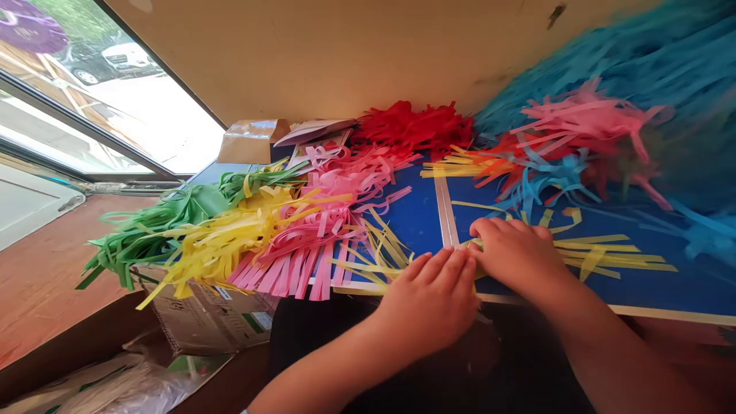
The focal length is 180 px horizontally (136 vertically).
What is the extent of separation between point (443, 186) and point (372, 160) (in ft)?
0.53

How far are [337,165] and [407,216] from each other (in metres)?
0.20

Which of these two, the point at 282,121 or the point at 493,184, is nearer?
the point at 493,184

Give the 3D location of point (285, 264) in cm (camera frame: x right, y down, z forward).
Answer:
(-12.4, 10.9, 25.9)

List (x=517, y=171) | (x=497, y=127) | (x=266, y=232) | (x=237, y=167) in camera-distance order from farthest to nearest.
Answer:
(x=237, y=167) → (x=497, y=127) → (x=517, y=171) → (x=266, y=232)

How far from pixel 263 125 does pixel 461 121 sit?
19.26 inches

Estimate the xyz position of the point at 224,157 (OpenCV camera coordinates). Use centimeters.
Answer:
(-40.0, -17.9, 48.9)

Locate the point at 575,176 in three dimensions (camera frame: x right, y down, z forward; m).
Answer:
(0.290, -0.057, 0.259)

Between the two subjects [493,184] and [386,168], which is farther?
[386,168]

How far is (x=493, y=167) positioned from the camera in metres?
0.32

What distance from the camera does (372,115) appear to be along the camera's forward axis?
1.772 feet

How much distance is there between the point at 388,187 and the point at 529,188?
22.9cm

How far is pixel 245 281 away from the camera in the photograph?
256 millimetres

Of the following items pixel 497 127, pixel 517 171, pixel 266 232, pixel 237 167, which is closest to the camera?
pixel 266 232

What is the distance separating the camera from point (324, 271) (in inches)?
9.90

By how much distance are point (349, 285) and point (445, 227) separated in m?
0.18

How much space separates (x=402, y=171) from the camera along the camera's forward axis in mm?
387

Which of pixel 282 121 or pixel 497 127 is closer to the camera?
pixel 497 127

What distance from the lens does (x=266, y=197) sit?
365mm

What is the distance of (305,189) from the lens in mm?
368

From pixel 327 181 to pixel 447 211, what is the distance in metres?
0.22

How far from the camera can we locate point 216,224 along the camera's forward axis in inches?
12.85

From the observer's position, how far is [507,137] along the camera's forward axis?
0.35m
